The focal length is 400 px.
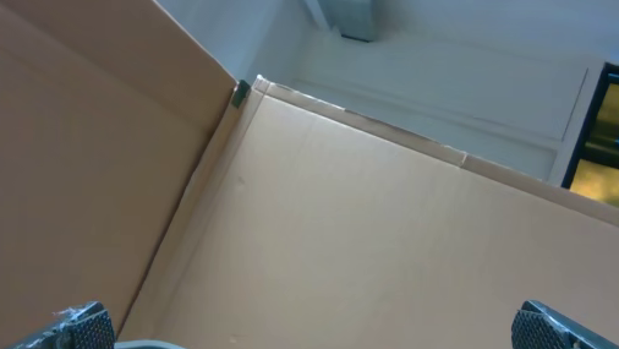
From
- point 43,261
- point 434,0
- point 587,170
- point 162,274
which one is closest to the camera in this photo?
point 43,261

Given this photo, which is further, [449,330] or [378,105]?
[378,105]

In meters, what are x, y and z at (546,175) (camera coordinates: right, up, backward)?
(1.262, -0.006, -2.078)

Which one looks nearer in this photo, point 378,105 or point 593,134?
point 593,134

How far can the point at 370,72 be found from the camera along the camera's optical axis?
261.4 cm

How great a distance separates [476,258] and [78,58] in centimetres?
74.3

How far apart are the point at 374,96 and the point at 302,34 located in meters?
0.739

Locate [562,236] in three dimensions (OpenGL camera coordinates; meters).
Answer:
(0.457, -0.113, -0.702)

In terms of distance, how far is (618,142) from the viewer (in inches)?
78.59

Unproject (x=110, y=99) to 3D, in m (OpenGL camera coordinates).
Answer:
(-0.322, 0.121, -0.650)

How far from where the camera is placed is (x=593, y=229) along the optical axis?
0.689m

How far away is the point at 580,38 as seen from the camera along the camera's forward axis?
2011mm

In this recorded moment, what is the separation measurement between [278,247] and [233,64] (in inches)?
78.39

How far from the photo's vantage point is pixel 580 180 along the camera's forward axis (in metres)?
2.023

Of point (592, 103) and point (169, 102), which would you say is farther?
point (592, 103)

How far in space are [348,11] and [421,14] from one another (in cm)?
46.9

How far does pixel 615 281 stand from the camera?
662 millimetres

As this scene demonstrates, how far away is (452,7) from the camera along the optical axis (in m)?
2.316

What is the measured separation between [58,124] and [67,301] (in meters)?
0.304

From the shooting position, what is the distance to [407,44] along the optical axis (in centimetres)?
256.3

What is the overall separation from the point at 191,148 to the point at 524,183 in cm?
66.9

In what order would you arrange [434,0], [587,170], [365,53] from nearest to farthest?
[587,170] < [434,0] < [365,53]

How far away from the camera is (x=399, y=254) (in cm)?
77.7
